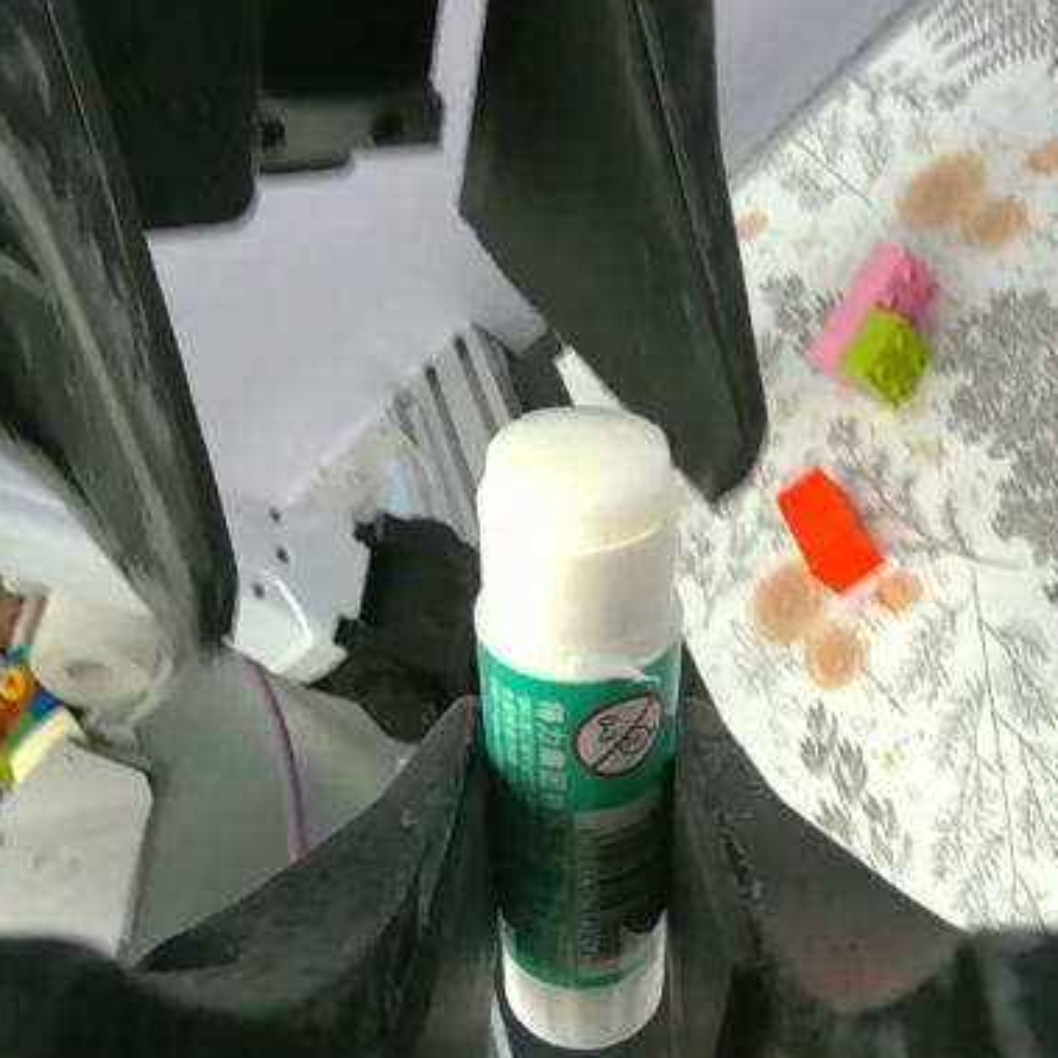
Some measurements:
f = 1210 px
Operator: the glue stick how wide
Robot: 18 millimeters.
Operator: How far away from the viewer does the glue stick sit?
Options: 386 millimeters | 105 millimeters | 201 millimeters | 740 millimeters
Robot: 105 millimeters
